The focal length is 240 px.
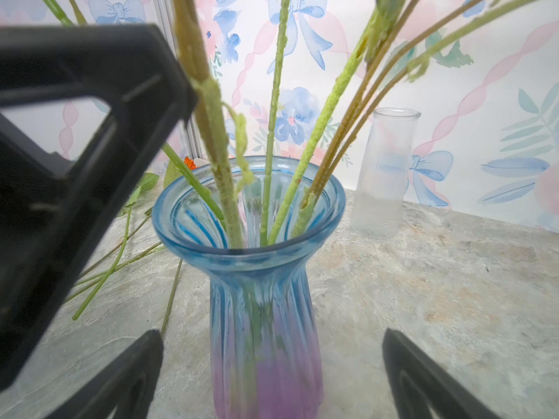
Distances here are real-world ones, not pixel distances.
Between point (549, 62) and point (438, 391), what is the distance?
55.4 centimetres

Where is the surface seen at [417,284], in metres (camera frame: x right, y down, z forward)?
(0.203, 0.103, 0.353)

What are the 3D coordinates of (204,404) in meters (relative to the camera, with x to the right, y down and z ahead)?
(-0.076, 0.186, 0.236)

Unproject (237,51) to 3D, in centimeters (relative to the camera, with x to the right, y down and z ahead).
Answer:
(-11.5, -39.8, 62.6)

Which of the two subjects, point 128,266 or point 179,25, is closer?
point 179,25

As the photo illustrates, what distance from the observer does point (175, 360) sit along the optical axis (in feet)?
0.890

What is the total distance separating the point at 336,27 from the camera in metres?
0.496

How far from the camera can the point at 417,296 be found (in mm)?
335

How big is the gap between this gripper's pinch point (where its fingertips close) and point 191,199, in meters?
0.089

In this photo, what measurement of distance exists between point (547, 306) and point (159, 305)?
1.724 ft

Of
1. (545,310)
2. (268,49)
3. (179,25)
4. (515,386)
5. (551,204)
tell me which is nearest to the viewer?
(179,25)

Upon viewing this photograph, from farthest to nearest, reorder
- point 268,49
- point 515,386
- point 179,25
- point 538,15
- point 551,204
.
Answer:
point 268,49
point 551,204
point 538,15
point 515,386
point 179,25

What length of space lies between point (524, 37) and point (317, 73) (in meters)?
0.345

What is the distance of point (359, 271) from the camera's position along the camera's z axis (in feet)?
1.236

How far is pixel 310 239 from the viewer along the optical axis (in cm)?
10.4

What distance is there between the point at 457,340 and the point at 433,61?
44.0 cm

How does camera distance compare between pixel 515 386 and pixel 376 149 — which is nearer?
pixel 515 386

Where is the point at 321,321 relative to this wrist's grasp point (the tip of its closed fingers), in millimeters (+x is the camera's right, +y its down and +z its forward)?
(58, 87, 213)

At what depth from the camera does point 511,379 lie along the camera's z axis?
0.252 metres

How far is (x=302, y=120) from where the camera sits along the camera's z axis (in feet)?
2.034

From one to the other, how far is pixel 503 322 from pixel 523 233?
9.19 inches

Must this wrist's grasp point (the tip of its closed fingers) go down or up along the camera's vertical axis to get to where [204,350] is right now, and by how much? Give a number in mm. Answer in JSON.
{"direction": "down", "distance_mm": 108}

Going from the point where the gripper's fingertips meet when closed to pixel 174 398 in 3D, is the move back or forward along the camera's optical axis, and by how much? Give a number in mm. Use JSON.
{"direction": "forward", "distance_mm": 146}

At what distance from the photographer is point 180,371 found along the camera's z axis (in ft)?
0.859

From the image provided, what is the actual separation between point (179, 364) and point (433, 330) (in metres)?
0.306

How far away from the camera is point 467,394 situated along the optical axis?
0.206ft

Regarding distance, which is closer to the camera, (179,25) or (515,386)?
(179,25)
